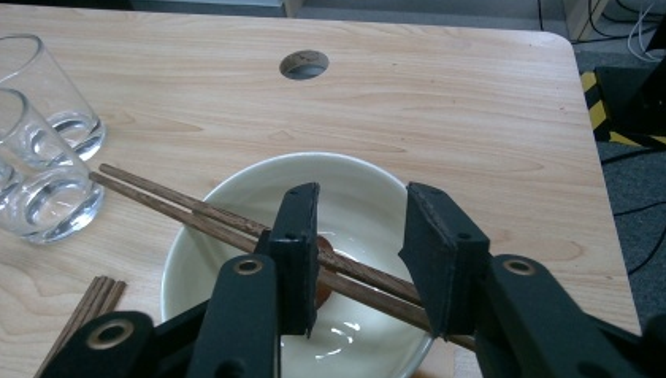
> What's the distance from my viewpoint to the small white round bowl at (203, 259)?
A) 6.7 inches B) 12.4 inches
A
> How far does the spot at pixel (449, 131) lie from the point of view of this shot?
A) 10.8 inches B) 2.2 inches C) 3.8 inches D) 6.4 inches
A
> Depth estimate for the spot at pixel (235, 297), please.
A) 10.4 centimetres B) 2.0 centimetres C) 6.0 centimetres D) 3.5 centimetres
C
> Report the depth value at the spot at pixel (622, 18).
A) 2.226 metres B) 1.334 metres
B
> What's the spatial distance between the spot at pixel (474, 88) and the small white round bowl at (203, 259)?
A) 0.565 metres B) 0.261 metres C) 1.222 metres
B
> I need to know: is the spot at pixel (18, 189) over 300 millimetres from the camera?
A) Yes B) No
B
